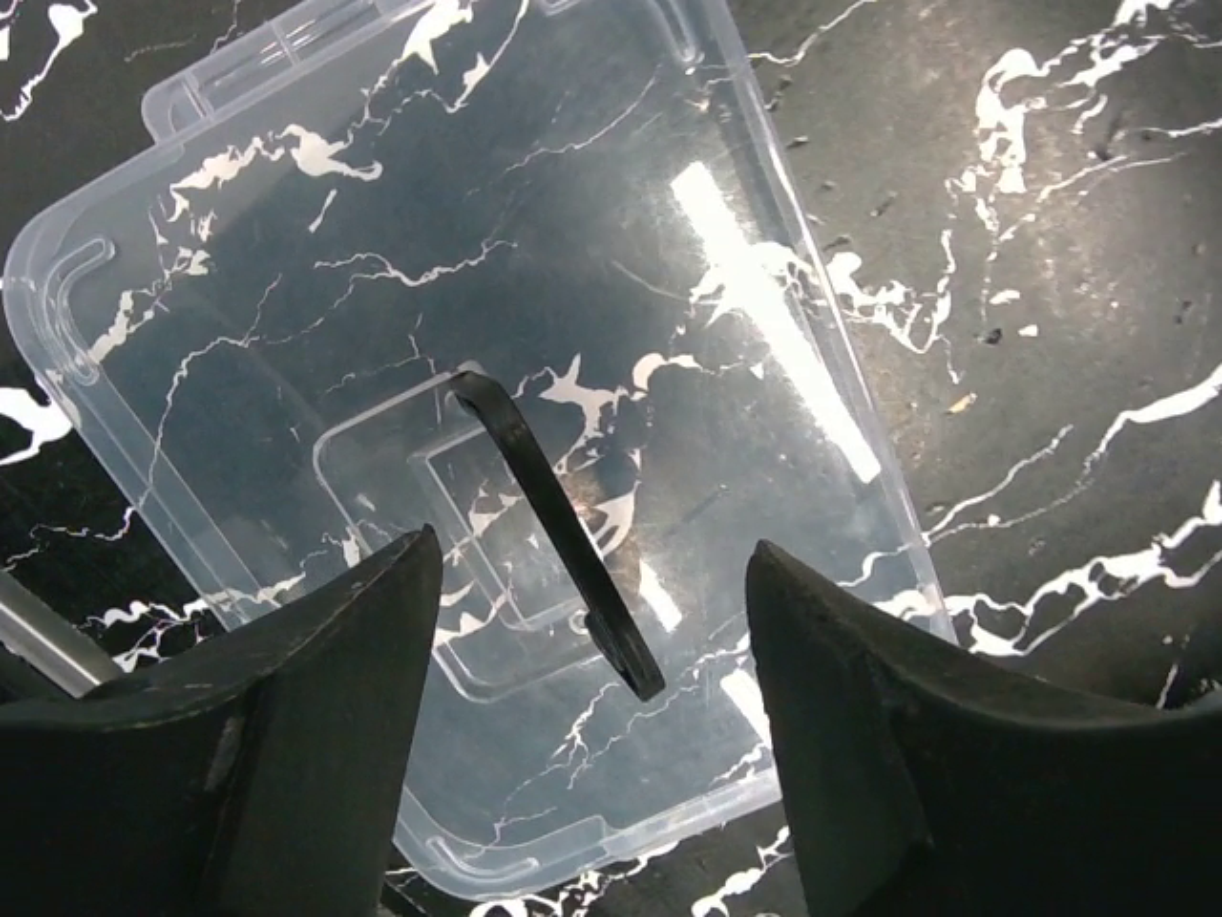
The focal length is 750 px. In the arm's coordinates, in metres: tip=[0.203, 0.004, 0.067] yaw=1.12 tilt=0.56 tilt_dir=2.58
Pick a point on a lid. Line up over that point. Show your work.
Lid: pixel (392, 195)
Going straight down, the gripper lands at: (588, 558)
Offset right in the image ≈ -0.044 m
Offset up in the image ≈ 0.070 m
Image right, in the arm's axes = (cos(yaw), sin(yaw)) = (cos(1.12), sin(1.12)) = (0.436, 0.900)
Image up, in the arm's axes = (-sin(yaw), cos(yaw)) = (-0.900, 0.436)
Move = offset right × image right + offset up × image up = -0.044 × (0.436, 0.900) + 0.070 × (-0.900, 0.436) = (-0.082, -0.009) m
Goal = tip + move = (0.203, 0.004) + (-0.082, -0.009) = (0.121, -0.005) m
Distance to move = √((-0.082)² + (-0.009)²) = 0.082 m
Lined up before moving (within 0.02 m)? 0.082 ≥ 0.02, so no
